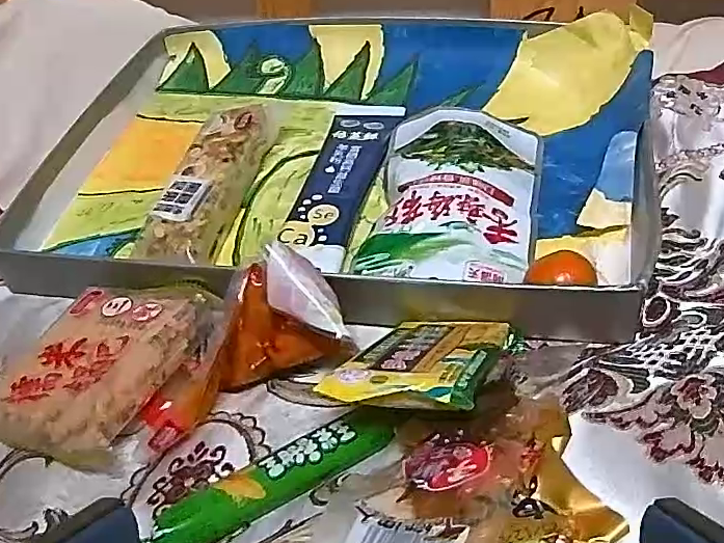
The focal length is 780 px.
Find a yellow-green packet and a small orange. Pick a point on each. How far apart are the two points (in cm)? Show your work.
Yellow-green packet: pixel (423, 367), depth ≈ 27.7 cm
Small orange: pixel (563, 270), depth ≈ 33.9 cm
Difference across the image ≈ 7.5 cm
Depth difference = 33.9 - 27.7 = 6.2 cm
Total distance = √(difference across the image² + depth difference²) = √(7.5² + 6.2²) = 9.7 cm
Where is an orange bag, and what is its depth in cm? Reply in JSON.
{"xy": [277, 330], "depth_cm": 32.4}
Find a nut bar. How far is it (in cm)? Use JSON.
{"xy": [205, 185], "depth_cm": 40.4}
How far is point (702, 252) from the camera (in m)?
0.363
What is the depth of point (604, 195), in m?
0.395
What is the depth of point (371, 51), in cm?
52.1
